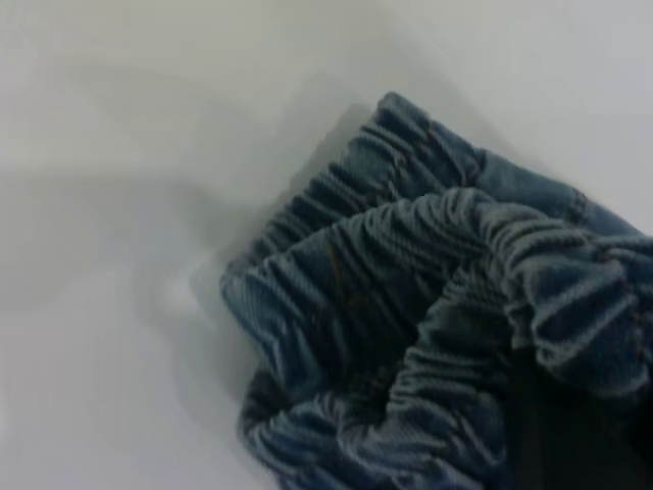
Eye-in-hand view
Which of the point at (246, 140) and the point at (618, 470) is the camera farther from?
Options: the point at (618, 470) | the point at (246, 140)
the point at (246, 140)
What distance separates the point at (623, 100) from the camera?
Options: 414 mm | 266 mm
266 mm
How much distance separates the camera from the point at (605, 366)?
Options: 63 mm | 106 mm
106 mm
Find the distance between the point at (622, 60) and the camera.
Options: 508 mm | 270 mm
270 mm
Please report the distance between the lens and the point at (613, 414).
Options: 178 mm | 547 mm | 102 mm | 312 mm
102 mm
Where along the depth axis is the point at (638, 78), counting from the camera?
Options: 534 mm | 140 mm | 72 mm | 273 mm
273 mm
